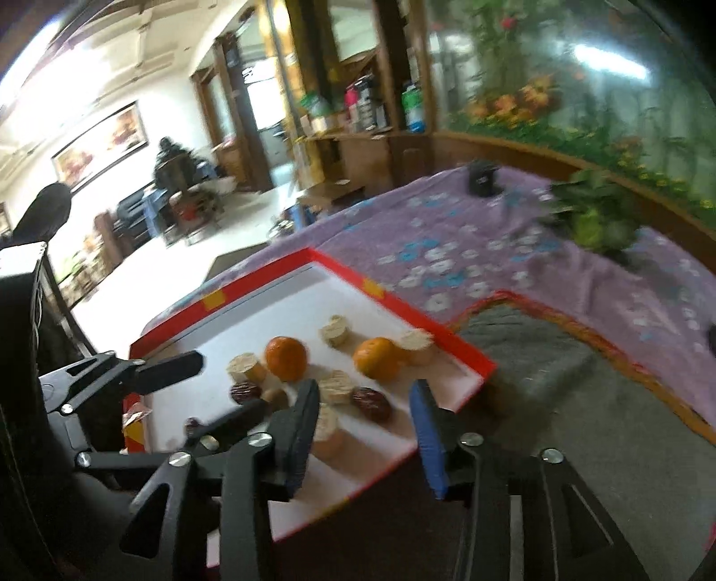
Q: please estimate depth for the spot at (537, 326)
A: 21.1 centimetres
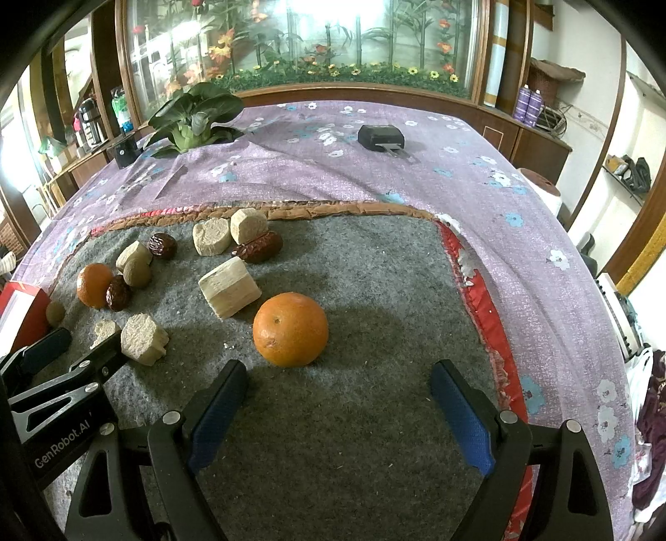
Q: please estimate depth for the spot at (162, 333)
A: 11.6 centimetres
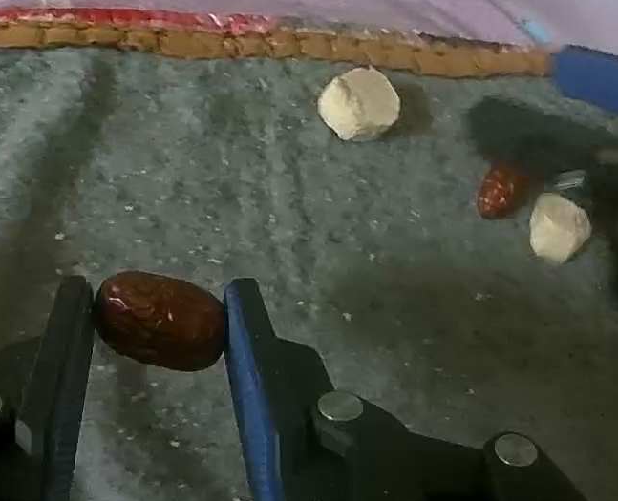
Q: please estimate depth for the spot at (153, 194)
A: 18.5 centimetres
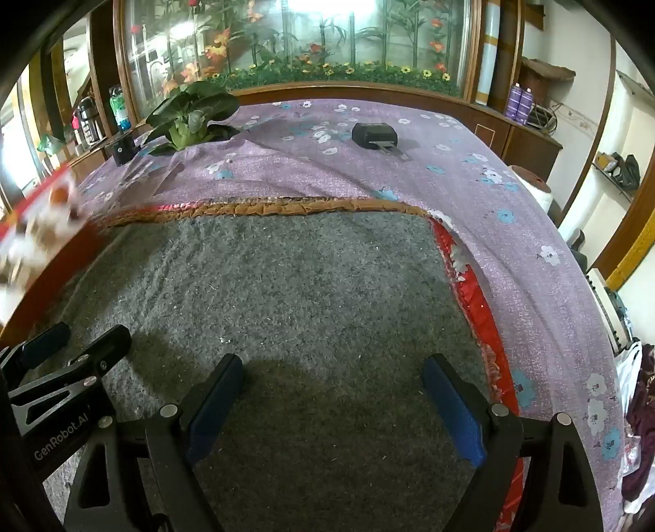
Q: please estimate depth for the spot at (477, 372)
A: 10.8 centimetres
